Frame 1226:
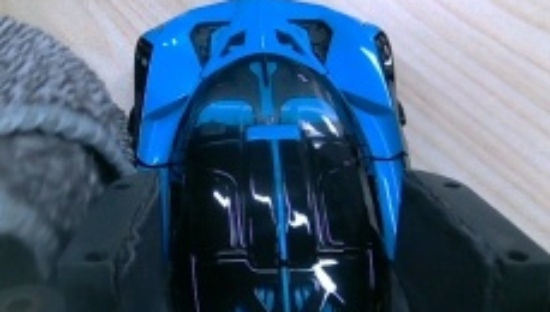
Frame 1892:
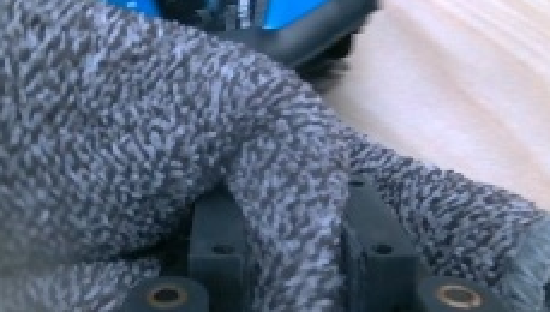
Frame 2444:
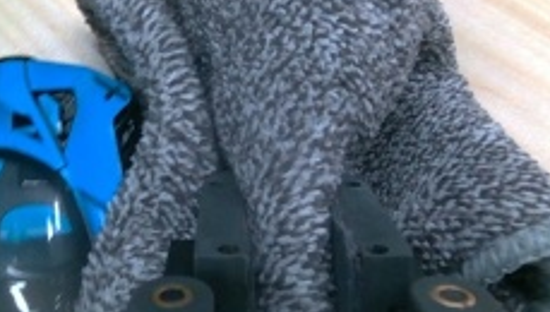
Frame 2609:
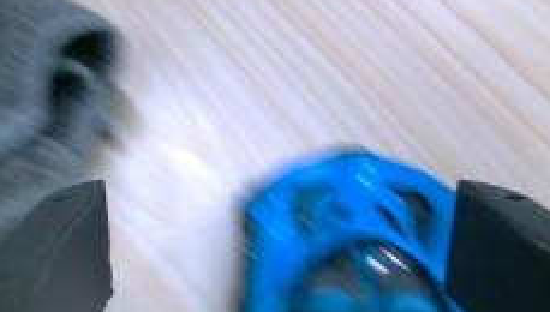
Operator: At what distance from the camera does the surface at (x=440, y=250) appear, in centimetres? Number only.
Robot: 13.7
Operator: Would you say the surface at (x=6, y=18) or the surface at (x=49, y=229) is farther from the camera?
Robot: surface at (x=6, y=18)
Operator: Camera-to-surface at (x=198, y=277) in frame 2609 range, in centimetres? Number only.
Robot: 15.3
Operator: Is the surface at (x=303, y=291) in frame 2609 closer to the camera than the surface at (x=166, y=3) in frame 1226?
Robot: Yes
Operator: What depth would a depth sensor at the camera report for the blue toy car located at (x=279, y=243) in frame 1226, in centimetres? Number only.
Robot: 8.4
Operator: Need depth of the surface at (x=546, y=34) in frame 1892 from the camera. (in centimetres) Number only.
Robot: 14.4
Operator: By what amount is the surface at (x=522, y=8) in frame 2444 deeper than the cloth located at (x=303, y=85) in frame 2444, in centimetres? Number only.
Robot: 7.9
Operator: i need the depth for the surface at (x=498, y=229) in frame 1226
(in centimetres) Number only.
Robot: 7.5
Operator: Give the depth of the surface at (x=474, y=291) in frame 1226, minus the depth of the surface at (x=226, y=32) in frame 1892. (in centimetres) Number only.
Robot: -3.7
